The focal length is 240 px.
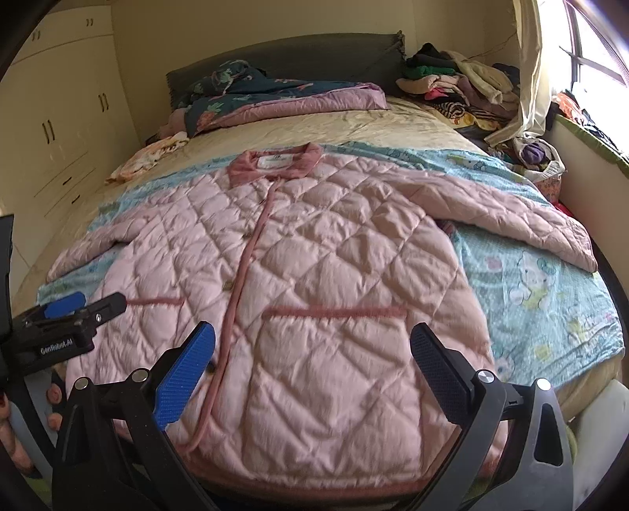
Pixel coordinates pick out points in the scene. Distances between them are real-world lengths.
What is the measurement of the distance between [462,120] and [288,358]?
1.752 metres

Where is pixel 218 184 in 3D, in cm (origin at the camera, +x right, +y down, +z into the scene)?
(-21.3, -16.5, 49.9)

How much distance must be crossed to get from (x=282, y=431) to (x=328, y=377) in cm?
6.0

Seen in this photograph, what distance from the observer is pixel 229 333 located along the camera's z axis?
0.221 m

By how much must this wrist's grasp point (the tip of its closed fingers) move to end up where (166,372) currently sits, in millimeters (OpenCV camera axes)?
(-55, 6, -59)

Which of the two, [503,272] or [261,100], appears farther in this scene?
[261,100]

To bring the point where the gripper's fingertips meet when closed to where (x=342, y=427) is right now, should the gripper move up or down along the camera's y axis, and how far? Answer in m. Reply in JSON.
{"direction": "down", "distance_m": 0.092}

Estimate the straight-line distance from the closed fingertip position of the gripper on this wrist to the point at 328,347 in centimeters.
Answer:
8.3

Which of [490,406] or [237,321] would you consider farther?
[237,321]

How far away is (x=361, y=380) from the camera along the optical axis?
0.577 ft

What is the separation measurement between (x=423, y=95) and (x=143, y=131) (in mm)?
2871

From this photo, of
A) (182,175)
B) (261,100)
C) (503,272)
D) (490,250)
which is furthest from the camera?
(261,100)

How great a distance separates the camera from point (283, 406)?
166 mm

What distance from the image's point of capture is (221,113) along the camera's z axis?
1.138 metres

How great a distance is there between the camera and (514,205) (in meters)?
0.327

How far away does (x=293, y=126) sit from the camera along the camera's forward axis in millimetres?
943

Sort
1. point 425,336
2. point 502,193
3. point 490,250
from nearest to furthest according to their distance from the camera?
1. point 425,336
2. point 490,250
3. point 502,193

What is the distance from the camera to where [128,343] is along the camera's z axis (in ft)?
0.691

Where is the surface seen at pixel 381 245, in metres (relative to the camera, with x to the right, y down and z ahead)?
(0.082, -0.016, 0.280)

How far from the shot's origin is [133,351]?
204 millimetres

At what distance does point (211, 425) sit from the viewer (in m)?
0.157

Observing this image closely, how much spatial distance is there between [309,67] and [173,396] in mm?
2157

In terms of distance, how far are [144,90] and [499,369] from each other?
3.200 metres

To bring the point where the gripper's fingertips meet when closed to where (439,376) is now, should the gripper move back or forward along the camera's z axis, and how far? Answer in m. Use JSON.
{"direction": "back", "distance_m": 0.050}

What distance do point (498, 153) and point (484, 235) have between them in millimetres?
1363

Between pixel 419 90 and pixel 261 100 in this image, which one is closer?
pixel 261 100

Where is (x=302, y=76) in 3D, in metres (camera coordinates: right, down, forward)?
(-0.082, -1.480, 1.558)
